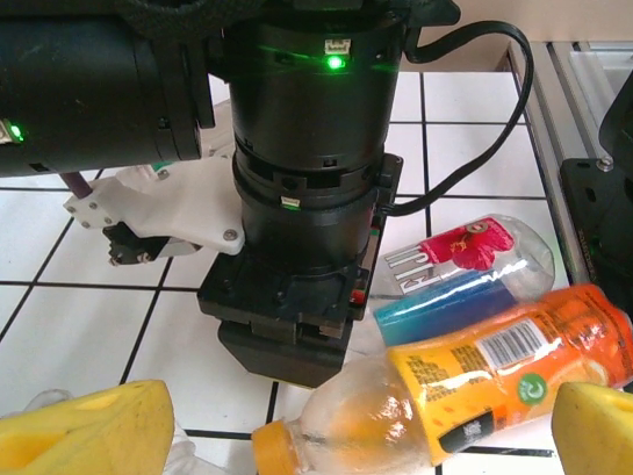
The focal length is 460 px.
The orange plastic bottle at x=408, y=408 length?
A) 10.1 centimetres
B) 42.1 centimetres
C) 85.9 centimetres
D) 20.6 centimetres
D)
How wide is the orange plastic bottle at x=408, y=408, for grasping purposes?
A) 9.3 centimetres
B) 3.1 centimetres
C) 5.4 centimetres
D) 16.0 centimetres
C)
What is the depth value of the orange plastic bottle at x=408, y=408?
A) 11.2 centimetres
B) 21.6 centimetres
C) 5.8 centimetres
B)
